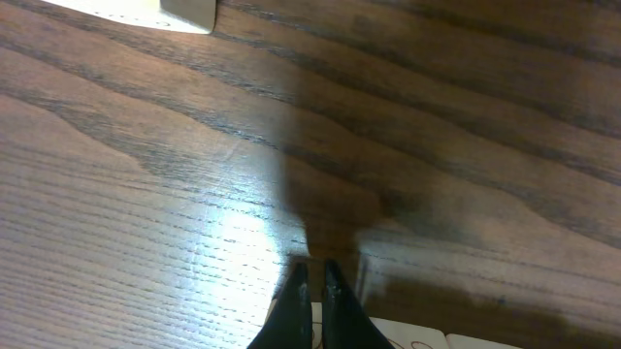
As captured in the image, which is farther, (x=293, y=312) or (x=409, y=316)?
(x=409, y=316)

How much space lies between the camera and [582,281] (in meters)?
0.101

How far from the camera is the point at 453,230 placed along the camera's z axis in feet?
0.329

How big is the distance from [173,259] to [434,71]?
106 millimetres

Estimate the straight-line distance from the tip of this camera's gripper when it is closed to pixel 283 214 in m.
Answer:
0.024

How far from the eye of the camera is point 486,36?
8.5cm

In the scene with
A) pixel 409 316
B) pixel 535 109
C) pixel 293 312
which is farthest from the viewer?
pixel 409 316

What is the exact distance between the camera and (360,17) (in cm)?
8.7

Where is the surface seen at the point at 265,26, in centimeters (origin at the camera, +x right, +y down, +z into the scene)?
(-1.2, -4.2, 8.9)

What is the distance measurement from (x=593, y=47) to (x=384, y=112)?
0.185ft

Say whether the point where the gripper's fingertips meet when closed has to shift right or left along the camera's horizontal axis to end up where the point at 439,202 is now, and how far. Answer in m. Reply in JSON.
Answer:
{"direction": "right", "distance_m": 0.041}

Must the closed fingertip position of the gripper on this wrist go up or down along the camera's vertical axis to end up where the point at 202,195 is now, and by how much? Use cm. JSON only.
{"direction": "up", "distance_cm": 2.7}

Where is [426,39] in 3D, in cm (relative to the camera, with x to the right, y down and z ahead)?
(3.3, -3.7, 8.6)

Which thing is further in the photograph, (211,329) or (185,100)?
(211,329)

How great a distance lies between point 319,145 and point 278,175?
0.64 inches

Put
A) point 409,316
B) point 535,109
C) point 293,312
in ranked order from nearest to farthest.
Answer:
1. point 293,312
2. point 535,109
3. point 409,316

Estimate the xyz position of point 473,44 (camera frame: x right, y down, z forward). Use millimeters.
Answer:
(46, -35, 86)

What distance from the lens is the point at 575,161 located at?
91 mm

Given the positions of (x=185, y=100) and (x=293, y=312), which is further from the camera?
(x=185, y=100)

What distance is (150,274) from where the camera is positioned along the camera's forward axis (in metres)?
0.116

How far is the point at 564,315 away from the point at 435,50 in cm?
9.8

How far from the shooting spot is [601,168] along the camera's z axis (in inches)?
3.58

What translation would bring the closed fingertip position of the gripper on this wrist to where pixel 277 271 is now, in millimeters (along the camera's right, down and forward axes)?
(-10, 0, 16)

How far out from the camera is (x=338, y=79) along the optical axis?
0.300 feet

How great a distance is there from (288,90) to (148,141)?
4.9 cm

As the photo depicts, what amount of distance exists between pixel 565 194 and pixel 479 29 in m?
0.056

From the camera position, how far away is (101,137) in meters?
0.103
